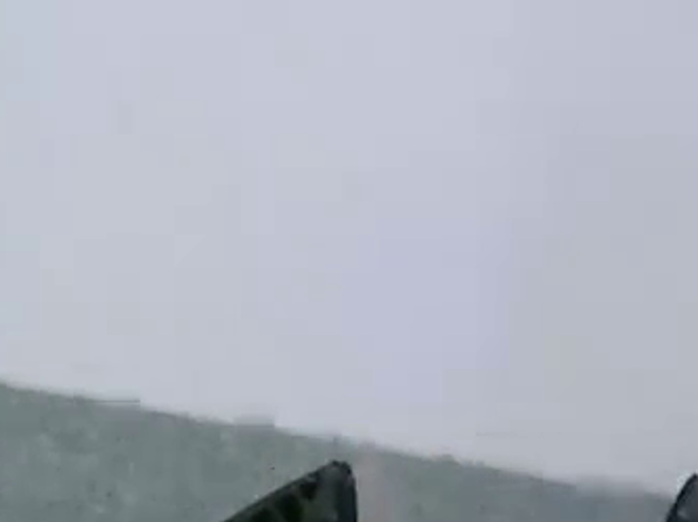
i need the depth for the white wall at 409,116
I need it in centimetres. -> 48.8 centimetres
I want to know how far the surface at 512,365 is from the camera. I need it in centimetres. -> 53.1 centimetres
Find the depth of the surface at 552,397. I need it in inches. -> 21.0 inches
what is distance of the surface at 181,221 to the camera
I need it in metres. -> 0.540 metres
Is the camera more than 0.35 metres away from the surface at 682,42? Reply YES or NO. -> YES
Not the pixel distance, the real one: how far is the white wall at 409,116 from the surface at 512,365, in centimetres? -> 15.4 centimetres
